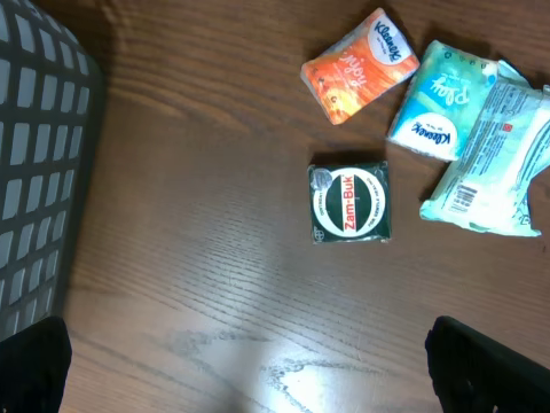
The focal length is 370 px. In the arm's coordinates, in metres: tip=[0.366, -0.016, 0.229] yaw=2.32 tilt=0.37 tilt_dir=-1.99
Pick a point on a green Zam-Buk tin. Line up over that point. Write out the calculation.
Green Zam-Buk tin: at (350, 188)
Where the gripper would land: (284, 212)
Gap right in the image: about 0.051 m
Gap up in the image: about 0.025 m
Image right, in the arm's axes = (cos(yaw), sin(yaw)) = (cos(2.32), sin(2.32)) = (-0.681, 0.732)
Image up, in the arm's axes = (-sin(yaw), cos(yaw)) = (-0.732, -0.681)
Move = gap right * image right + gap up * image up = 0.051 * (-0.681, 0.732) + 0.025 * (-0.732, -0.681) = (-0.053, 0.020) m
New position = tip + move = (0.366, -0.016) + (-0.053, 0.020) = (0.313, 0.004) m
Distance to move = sqrt((-0.053)^2 + 0.020^2) = 0.057 m
Lined up before moving (within 0.02 m)? 0.057 >= 0.02, so no
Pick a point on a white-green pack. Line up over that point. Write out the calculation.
White-green pack: at (531, 125)
Where the gripper would land: (284, 212)
Gap right in the image: about 0.169 m
Gap up in the image: about 0.071 m
Image right, in the arm's axes = (cos(yaw), sin(yaw)) = (cos(2.32), sin(2.32)) = (-0.681, 0.732)
Image up, in the arm's axes = (-sin(yaw), cos(yaw)) = (-0.732, -0.681)
Move = gap right * image right + gap up * image up = 0.169 * (-0.681, 0.732) + 0.071 * (-0.732, -0.681) = (-0.167, 0.075) m
New position = tip + move = (0.366, -0.016) + (-0.167, 0.075) = (0.199, 0.059) m
Distance to move = sqrt((-0.167)^2 + 0.075^2) = 0.183 m
Lined up before moving (within 0.02 m)? 0.183 >= 0.02, so no
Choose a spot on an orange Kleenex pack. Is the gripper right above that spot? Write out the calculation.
Orange Kleenex pack: at (370, 62)
Where the gripper would land: (284, 212)
Gap right in the image: about 0.061 m
Gap up in the image: about 0.117 m
Image right, in the arm's axes = (cos(yaw), sin(yaw)) = (cos(2.32), sin(2.32)) = (-0.681, 0.732)
Image up, in the arm's axes = (-sin(yaw), cos(yaw)) = (-0.732, -0.681)
Move = gap right * image right + gap up * image up = 0.061 * (-0.681, 0.732) + 0.117 * (-0.732, -0.681) = (-0.127, -0.035) m
New position = tip + move = (0.366, -0.016) + (-0.127, -0.035) = (0.239, -0.051) m
Distance to move = sqrt((-0.127)^2 + (-0.035)^2) = 0.132 m
Lined up (within 0.02 m)? 0.132 >= 0.02, so no
